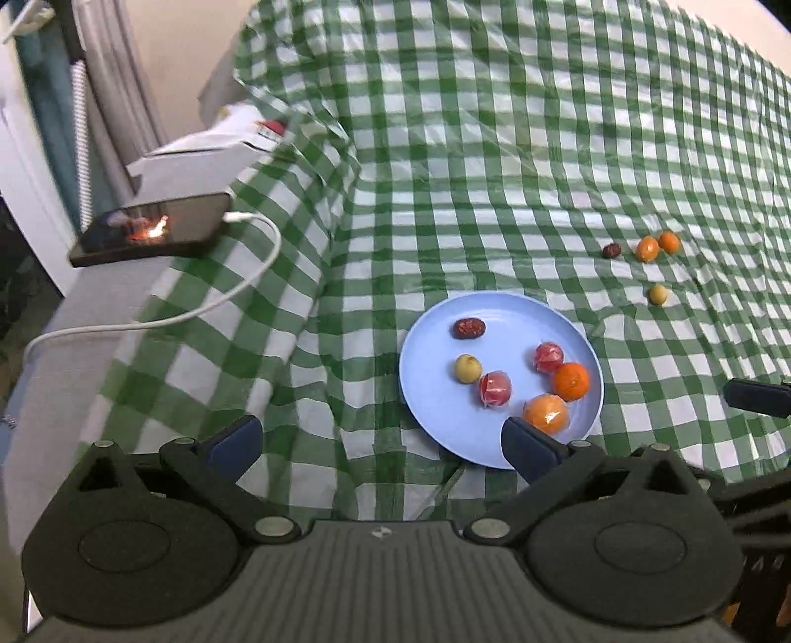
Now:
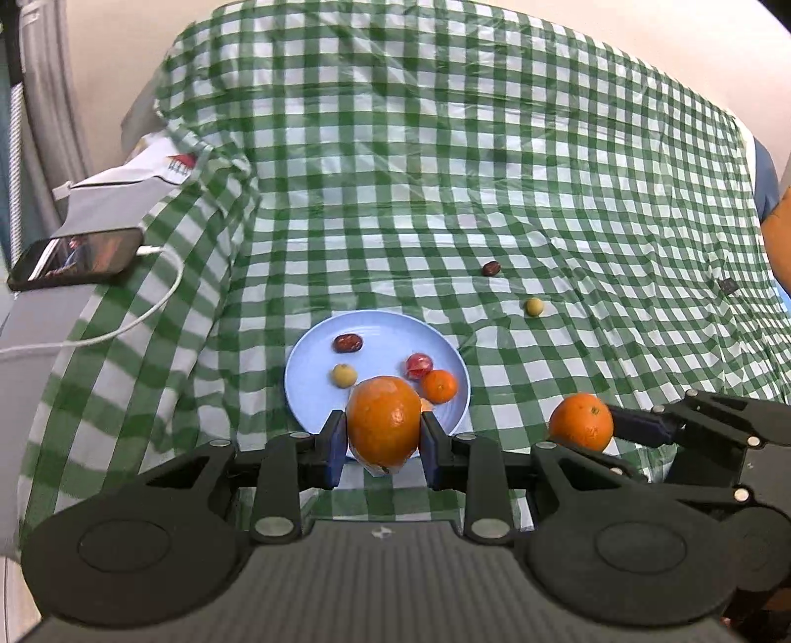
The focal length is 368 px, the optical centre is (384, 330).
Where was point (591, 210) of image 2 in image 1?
[700, 193]
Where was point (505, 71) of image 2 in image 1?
[607, 41]
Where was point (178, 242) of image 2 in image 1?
[272, 210]
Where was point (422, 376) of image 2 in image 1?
[553, 369]
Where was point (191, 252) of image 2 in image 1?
[288, 222]
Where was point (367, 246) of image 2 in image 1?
[480, 221]
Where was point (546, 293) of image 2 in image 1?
[667, 281]
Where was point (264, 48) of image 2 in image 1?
[351, 12]
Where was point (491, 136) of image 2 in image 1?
[600, 109]
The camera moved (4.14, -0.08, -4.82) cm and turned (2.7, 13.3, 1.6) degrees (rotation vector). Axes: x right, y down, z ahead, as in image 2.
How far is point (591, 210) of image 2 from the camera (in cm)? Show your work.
In image 1: (700, 193)
Lens distortion: too large to triangulate
Depth ≈ 66.8 cm
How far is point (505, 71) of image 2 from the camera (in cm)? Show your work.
In image 1: (607, 41)
Lens distortion: too large to triangulate
Depth ≈ 55.6 cm
